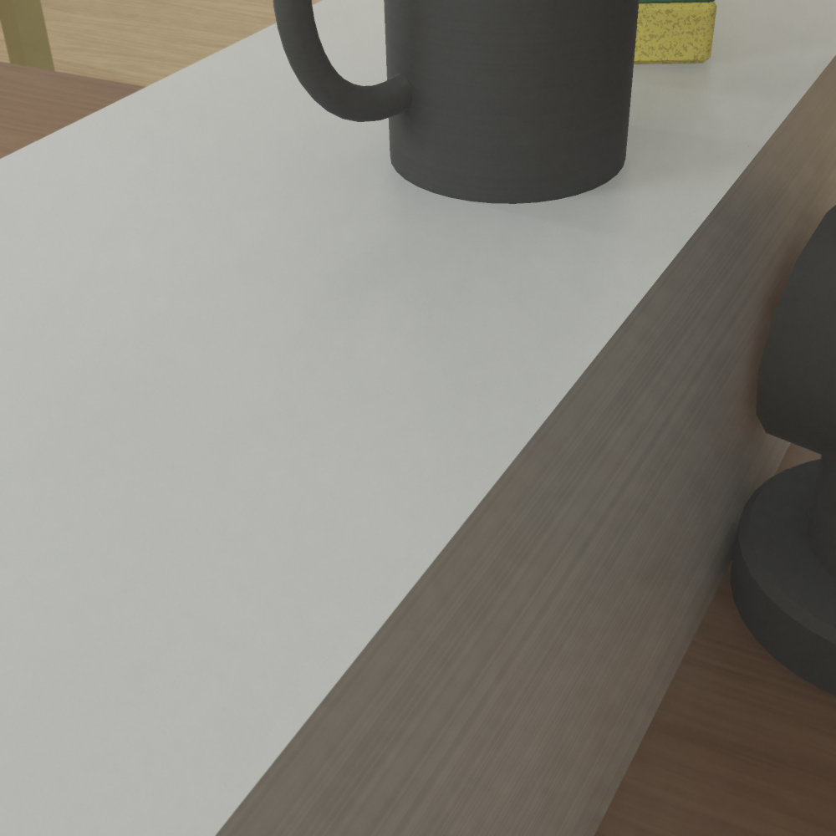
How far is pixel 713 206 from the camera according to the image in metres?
0.331

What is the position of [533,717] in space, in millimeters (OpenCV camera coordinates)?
(30, 79, 309)

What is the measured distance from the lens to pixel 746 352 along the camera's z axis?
0.436 metres

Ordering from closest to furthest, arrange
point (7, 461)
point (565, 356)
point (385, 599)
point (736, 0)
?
1. point (385, 599)
2. point (7, 461)
3. point (565, 356)
4. point (736, 0)

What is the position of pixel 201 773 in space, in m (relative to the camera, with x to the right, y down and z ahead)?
(-0.033, 0.054, 0.178)

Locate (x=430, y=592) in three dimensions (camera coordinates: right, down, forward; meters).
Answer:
(0.002, 0.032, 0.219)

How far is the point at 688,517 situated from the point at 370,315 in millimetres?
185

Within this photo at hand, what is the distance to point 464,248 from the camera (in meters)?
0.314

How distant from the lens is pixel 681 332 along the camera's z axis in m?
0.337

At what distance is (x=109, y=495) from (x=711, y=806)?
29.8 cm

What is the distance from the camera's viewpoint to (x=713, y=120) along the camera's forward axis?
383 mm

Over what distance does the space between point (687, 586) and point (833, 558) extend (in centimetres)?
6.9

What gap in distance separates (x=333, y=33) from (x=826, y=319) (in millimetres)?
219

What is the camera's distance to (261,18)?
3725mm

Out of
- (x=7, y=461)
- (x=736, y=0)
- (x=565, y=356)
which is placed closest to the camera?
(x=7, y=461)

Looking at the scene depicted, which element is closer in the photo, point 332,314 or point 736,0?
point 332,314

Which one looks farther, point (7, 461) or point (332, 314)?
point (332, 314)

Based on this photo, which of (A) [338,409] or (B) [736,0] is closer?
(A) [338,409]

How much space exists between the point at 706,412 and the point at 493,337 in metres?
0.148

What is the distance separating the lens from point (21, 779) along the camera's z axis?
0.585 ft

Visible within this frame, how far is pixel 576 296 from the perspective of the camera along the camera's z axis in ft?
0.960

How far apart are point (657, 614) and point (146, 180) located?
230 millimetres

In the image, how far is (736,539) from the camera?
0.522 m
